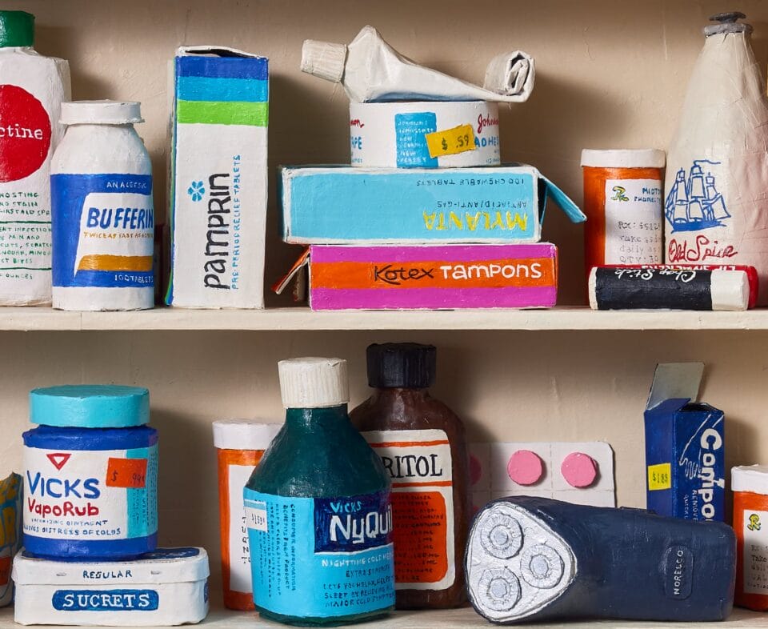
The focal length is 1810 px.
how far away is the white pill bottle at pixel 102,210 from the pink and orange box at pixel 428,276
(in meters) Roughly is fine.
Roughly 0.16 meters in a straight line.
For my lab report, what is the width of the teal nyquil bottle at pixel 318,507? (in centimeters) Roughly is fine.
That'd be about 7 centimeters.
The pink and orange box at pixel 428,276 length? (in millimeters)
141 millimeters.
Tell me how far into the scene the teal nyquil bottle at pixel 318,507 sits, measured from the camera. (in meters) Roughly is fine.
Around 0.88 meters.
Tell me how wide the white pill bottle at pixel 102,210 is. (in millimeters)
Probably around 50 millimeters.
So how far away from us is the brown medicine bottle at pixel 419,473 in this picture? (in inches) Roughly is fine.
It's roughly 37 inches from the lens.
